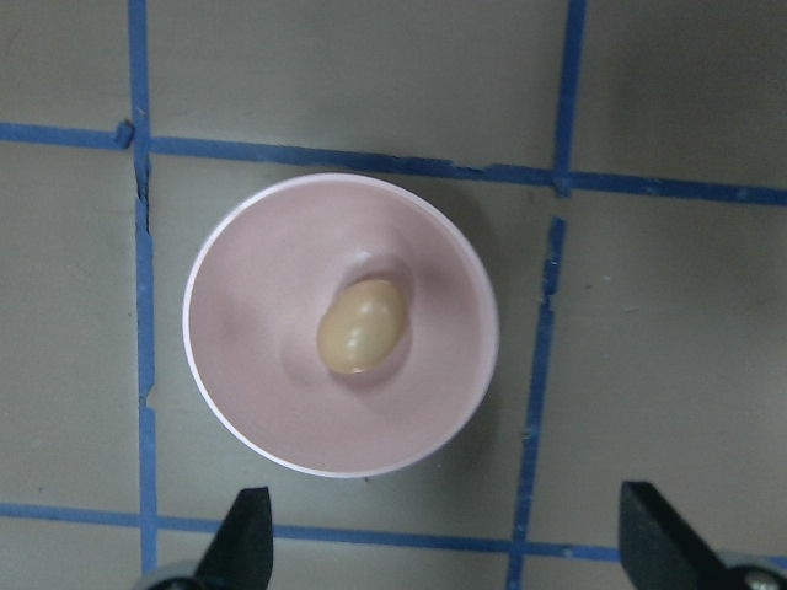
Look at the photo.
Tool tip up/down in camera frame to the pink bowl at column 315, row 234 - up
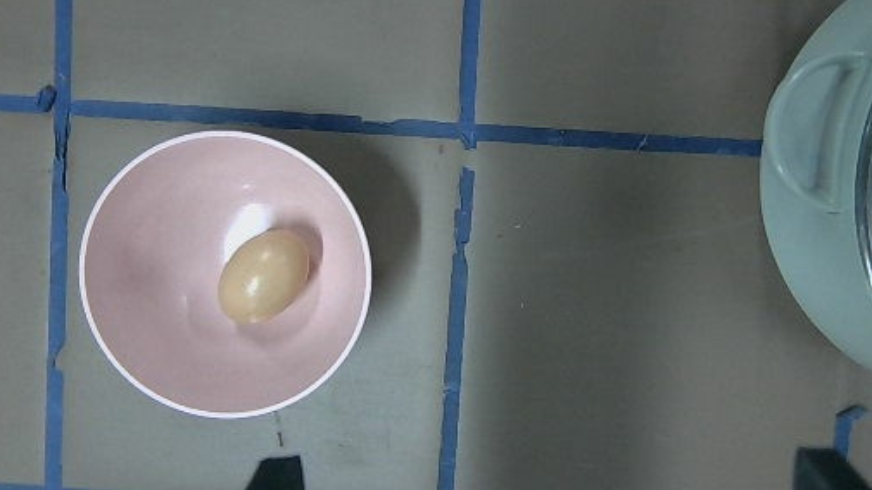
Tool tip up/down in camera frame to the pink bowl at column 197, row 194 - up
